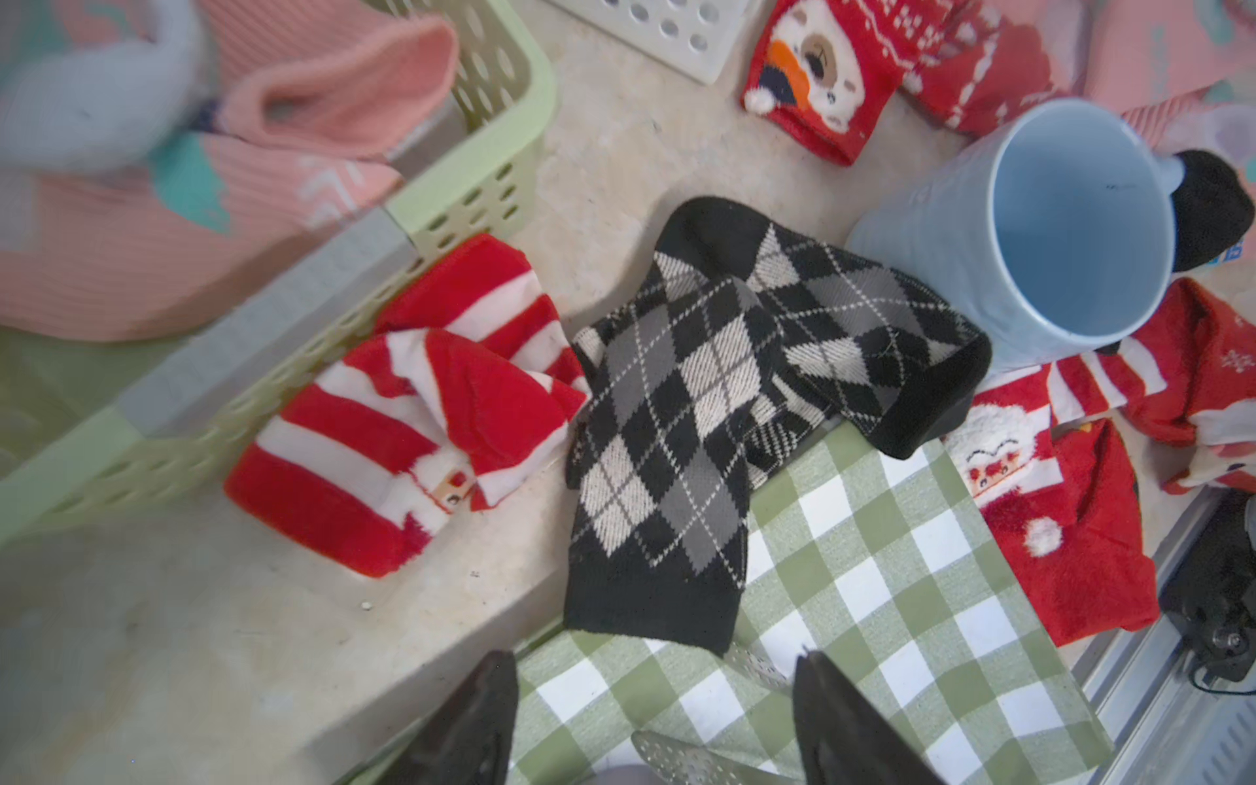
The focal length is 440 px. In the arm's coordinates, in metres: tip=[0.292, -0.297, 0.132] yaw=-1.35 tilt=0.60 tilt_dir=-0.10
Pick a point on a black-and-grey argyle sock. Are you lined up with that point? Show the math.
Black-and-grey argyle sock: at (687, 422)
Where the gripper would land if it went straight down: (599, 568)
Gap right in the image: about 0.032 m
Gap up in the image: about 0.054 m
Image right, in the arm's axes = (cos(yaw), sin(yaw)) = (cos(-1.35), sin(-1.35)) = (0.219, -0.976)
Image up, in the arm's axes = (-sin(yaw), cos(yaw)) = (0.976, 0.219)
Move = gap right * image right + gap up * image up = 0.032 * (0.219, -0.976) + 0.054 * (0.976, 0.219) = (0.060, -0.019) m
New position = tip + move = (0.292, -0.297) + (0.060, -0.019) = (0.352, -0.316) m
Length of the move = sqrt(0.060^2 + (-0.019)^2) = 0.063 m
Lined up (within 0.02 m)? 0.063 >= 0.02, so no
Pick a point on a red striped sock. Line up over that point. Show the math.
Red striped sock: at (422, 434)
Where the gripper would land if it went straight down: (599, 568)
Gap right in the image: about -0.071 m
Gap up in the image: about 0.051 m
Image right, in the arm's axes = (cos(yaw), sin(yaw)) = (cos(-1.35), sin(-1.35)) = (0.219, -0.976)
Image up, in the arm's axes = (-sin(yaw), cos(yaw)) = (0.976, 0.219)
Move = gap right * image right + gap up * image up = -0.071 * (0.219, -0.976) + 0.051 * (0.976, 0.219) = (0.034, 0.080) m
New position = tip + move = (0.292, -0.297) + (0.034, 0.080) = (0.326, -0.217) m
Length of the move = sqrt(0.034^2 + 0.080^2) = 0.087 m
Lined up before moving (within 0.02 m)? 0.087 >= 0.02, so no
